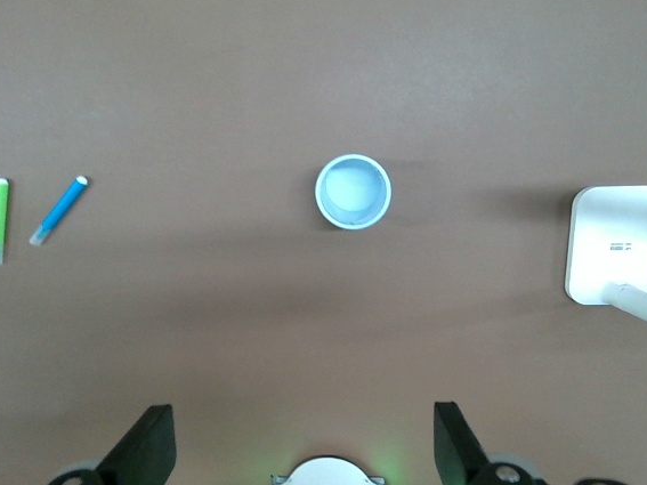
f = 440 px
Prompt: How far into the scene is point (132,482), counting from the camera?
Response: 4.7 in.

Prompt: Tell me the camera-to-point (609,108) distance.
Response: 22.6 in.

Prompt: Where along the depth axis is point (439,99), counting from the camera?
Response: 23.2 in.

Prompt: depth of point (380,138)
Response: 23.9 in.

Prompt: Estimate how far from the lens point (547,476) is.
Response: 27.3 in.

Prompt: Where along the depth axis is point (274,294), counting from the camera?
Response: 26.2 in.

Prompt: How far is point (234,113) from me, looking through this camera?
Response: 24.2 in.

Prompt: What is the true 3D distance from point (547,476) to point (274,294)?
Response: 20.8 in.

